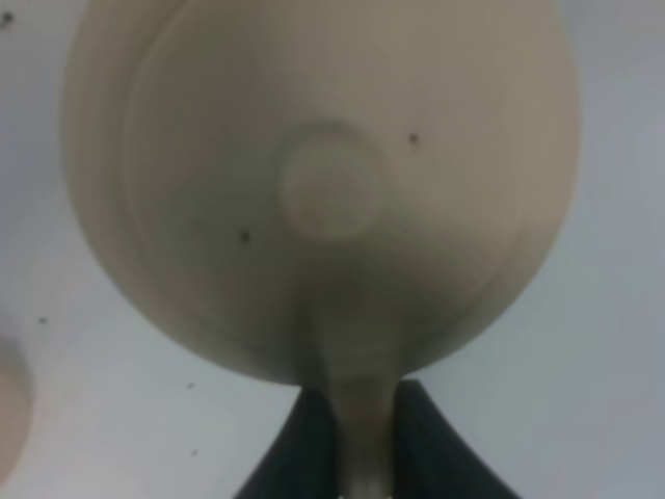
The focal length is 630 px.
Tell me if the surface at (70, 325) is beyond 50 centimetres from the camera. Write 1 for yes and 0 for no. 0
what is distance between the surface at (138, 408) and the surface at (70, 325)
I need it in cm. roughly 7.4 centimetres
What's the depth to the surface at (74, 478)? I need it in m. About 0.286 metres.
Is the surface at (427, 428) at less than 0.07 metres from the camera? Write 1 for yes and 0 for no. 0
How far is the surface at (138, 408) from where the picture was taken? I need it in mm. Its depth is about 289 millimetres.
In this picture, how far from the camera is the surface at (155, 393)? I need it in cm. The depth is 29.2 centimetres.
